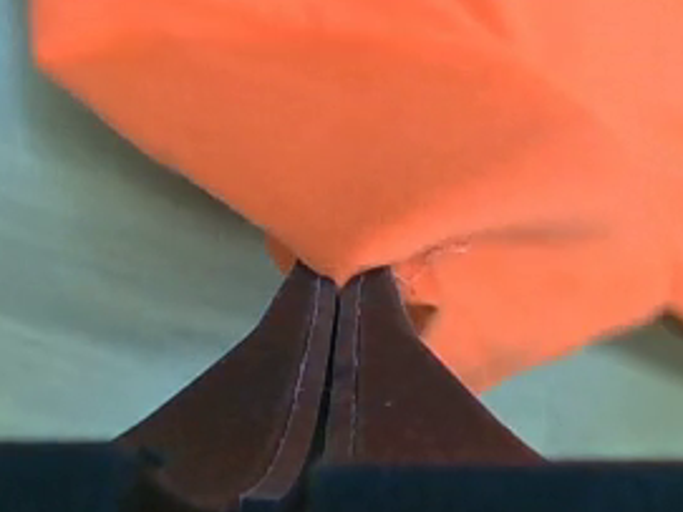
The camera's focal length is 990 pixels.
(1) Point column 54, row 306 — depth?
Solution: 11.8 inches or so.
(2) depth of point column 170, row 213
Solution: I'd say 12.3 inches.
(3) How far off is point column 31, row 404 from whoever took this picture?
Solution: It's 11.8 inches away.
